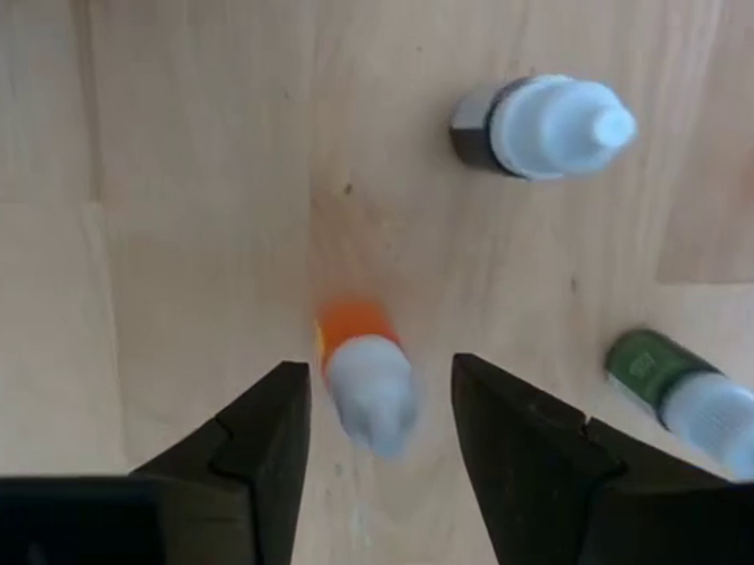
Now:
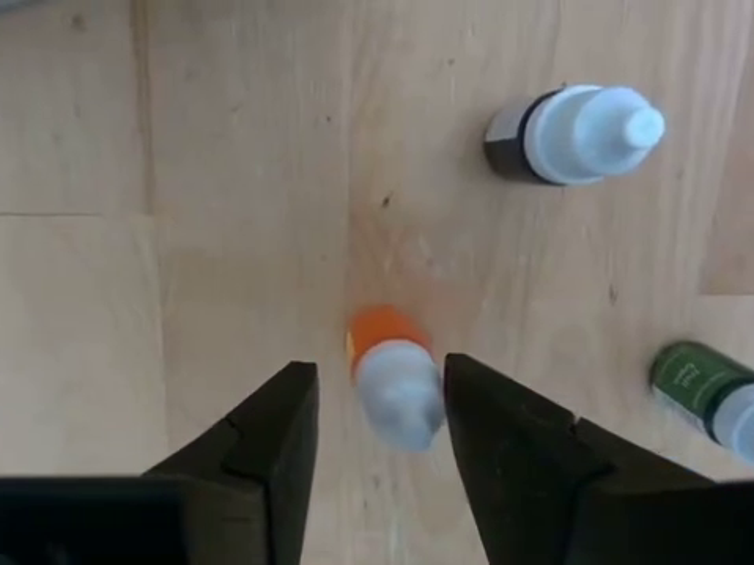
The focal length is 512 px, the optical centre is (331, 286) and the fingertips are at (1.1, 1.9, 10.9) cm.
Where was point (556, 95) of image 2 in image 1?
[525, 85]
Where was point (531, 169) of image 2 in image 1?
[497, 160]
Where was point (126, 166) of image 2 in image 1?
[70, 148]
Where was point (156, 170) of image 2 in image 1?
[103, 153]
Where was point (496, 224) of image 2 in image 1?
[461, 212]
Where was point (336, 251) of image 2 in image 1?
[297, 240]
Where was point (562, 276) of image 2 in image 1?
[525, 265]
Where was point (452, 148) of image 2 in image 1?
[417, 132]
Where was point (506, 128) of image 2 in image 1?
[472, 116]
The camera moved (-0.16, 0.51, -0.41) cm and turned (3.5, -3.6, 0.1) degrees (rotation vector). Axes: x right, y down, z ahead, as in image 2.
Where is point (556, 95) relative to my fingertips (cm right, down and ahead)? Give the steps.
In image 1: (525, 85)
Lens distortion: small
With the camera's turn undone = (525, 85) rotated by (-3.5, 3.6, -0.1) degrees = (558, 115)
Disparity in y = 115 − 95 = 20 px
Pixels from centre = 115 − 286 = -171 px
Depth = (focal length × move down − pixels from centre × move ahead) ÷ disparity = (512 × 0.51 − (-171) × (-0.41)) ÷ 20 = (261.12 − 70.11) ÷ 20 = 191.01 ÷ 20 = 9.6 cm
Right of the camera = (x − centre x) × depth ÷ focal length = (556 − 331) × 9.6 ÷ 512 = 4.2 cm
Down from the camera = (y − centre y) × depth ÷ focal length = (95 − 286) × 9.6 ÷ 512 = -3.6 cm
From the fingertips = (right, down, depth) − fingertips = (4.2, -3.6, 9.6) − (1.1, 1.9, 10.9) = (3.1, -5.5, -1.3) cm
Between the fingers? no
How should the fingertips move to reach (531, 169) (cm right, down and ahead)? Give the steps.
In image 1: (497, 160)
Lens distortion: small
With the camera's turn undone = (497, 160) rotated by (-3.5, 3.6, -0.1) degrees = (531, 190)
Disparity in y = 190 − 169 = 21 px
Pixels from centre = 190 − 286 = -96 px
Depth = (focal length × move down − pixels from centre × move ahead) ÷ disparity = (512 × 0.51 − (-96) × (-0.41)) ÷ 21 = (261.12 − 39.36) ÷ 21 = 221.76 ÷ 21 = 10.6 cm
Right of the camera = (x − centre x) × depth ÷ focal length = (531 − 331) × 10.6 ÷ 512 = 4.1 cm
Down from the camera = (y − centre y) × depth ÷ focal length = (169 − 286) × 10.6 ÷ 512 = -2.4 cm
From the fingertips = (right, down, depth) − fingertips = (4.1, -2.4, 10.6) − (1.1, 1.9, 10.9) = (3.0, -4.3, -0.3) cm
Between the fingers? no
